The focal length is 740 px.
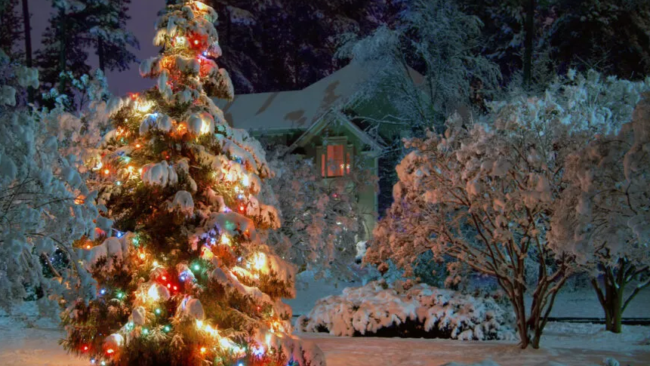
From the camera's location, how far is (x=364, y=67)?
2904 centimetres

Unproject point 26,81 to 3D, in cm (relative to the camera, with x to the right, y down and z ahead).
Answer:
(-397, -134, 988)

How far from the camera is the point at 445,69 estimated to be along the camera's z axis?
1062 inches

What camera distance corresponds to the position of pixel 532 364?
13736mm

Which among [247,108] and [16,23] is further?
[16,23]

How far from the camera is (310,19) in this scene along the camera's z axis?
46.7 meters

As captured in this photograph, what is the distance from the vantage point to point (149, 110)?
13.0 metres

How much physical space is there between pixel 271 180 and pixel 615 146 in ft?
52.8

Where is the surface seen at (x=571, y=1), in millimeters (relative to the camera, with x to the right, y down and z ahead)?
(11393, -8423, 34540)

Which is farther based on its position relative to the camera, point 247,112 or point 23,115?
point 247,112

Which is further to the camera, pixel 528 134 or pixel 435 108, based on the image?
pixel 435 108

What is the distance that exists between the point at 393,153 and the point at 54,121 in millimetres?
13716

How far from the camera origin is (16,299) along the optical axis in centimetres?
1198

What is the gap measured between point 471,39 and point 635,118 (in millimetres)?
19317

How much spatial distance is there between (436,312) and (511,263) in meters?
3.69

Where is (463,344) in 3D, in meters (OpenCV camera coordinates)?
(3.30, 3.86, 17.78)

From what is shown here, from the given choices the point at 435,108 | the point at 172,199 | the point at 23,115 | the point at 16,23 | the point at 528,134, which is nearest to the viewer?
the point at 23,115

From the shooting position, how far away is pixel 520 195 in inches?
578

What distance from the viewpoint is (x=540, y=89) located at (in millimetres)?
27040

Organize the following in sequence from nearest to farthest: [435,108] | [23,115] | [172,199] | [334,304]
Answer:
[23,115], [172,199], [334,304], [435,108]

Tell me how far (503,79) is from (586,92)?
1345 centimetres

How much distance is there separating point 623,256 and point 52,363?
10863 millimetres

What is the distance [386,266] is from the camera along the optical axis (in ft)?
58.6
